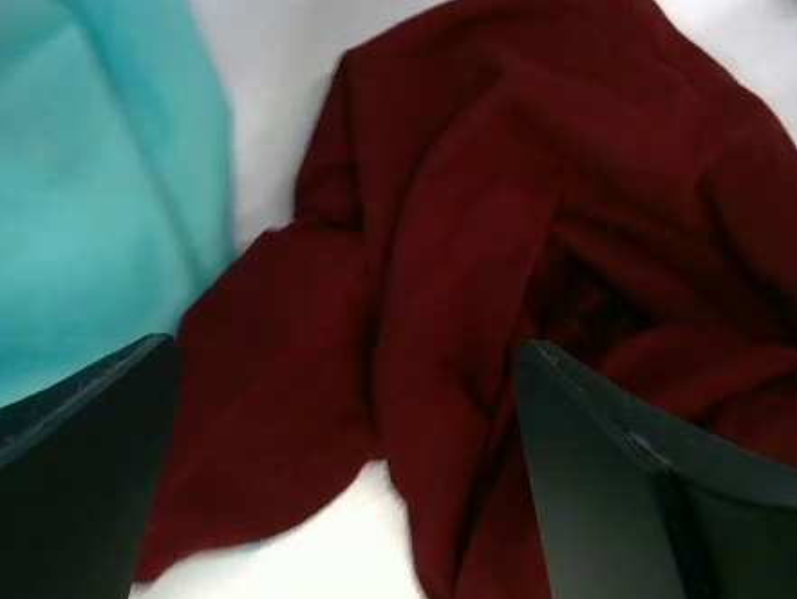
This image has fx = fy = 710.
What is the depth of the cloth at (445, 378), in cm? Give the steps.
Real size ≈ 27.1 cm
Edges: (201, 549), (788, 140)
Size in pixels = √((788 - 201)² + (549 - 140)²) = 715 px
Depth = focal length × real size / size in pixels = 710 × 27.1 / 715 = 26.9 cm
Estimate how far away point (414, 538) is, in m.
0.270
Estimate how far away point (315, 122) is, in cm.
28.6
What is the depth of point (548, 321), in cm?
27.4
